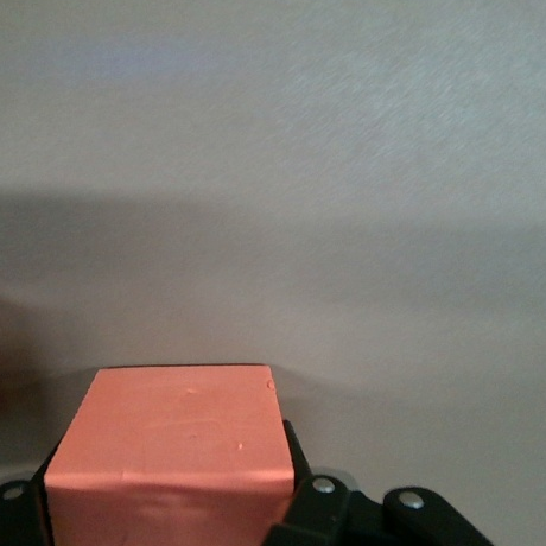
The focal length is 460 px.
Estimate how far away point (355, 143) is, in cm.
15.1
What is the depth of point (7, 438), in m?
0.18
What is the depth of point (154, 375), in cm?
16.0
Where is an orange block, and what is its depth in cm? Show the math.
Position in the image: (170, 462)
Endpoints: (52, 459), (290, 459)
Span in pixels = 290 − 52 = 238 px
Physical span ≈ 5.9 cm
Depth = focal length × physical span / span in pixels = 460 × 5.9 / 238 = 11.4 cm
